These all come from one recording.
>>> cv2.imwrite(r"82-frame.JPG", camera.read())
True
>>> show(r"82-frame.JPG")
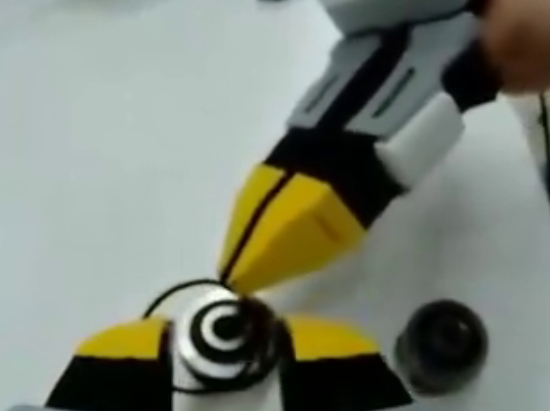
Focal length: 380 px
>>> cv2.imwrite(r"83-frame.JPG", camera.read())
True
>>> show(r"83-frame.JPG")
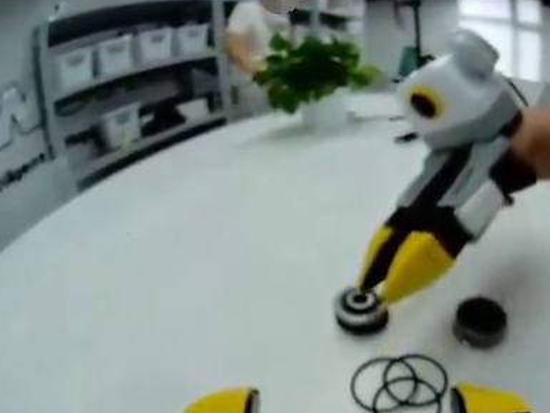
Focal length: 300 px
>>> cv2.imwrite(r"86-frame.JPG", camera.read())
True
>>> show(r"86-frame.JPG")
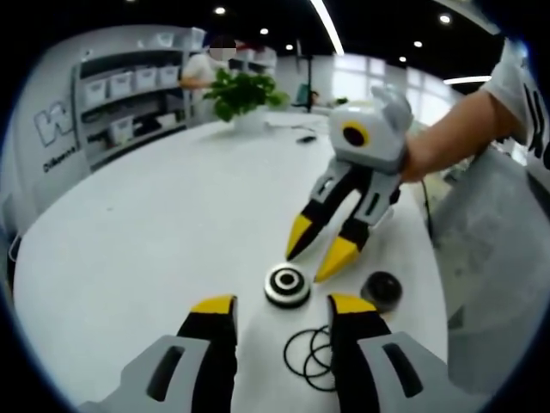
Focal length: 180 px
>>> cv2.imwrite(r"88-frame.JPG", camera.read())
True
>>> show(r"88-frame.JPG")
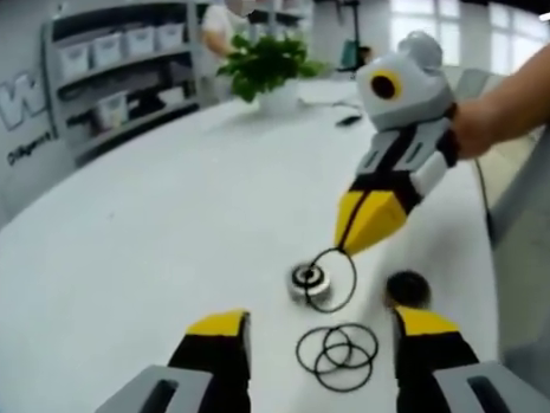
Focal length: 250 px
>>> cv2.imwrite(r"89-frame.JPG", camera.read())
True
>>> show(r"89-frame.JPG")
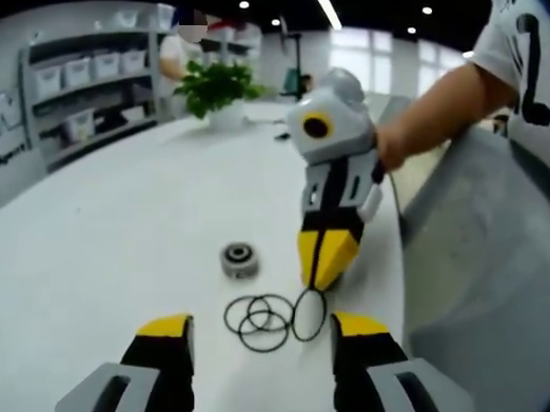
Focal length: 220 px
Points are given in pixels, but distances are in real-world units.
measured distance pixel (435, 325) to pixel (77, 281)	42 cm
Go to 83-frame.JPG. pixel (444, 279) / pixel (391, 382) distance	12 cm
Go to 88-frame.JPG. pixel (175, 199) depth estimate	42 cm
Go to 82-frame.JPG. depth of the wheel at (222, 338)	14 cm
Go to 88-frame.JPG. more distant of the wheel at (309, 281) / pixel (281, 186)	Pixel (281, 186)
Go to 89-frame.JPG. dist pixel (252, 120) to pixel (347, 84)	97 cm
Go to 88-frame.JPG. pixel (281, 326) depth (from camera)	20 cm
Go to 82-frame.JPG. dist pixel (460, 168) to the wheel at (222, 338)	21 cm
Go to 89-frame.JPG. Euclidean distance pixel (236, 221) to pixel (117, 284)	19 cm
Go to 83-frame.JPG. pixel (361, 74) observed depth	77 cm
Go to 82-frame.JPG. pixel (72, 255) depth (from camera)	19 cm
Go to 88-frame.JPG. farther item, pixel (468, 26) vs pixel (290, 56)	Pixel (468, 26)
